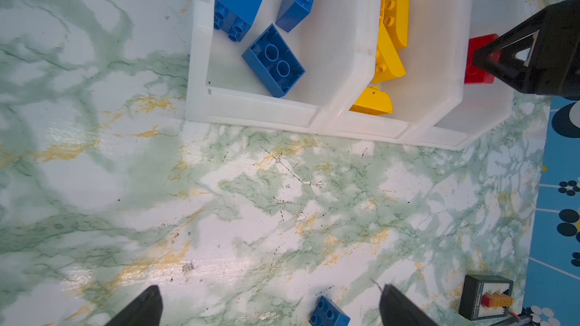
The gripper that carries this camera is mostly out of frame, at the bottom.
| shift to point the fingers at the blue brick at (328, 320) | 66 mm to the right; 163 mm down |
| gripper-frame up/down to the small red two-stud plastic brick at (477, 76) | 57 mm up |
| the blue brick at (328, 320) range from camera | 247 mm |
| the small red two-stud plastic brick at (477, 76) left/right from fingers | 242 mm to the right |
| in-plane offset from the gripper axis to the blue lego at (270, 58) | 3 mm to the right; 77 mm up |
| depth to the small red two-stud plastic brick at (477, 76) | 261 mm |
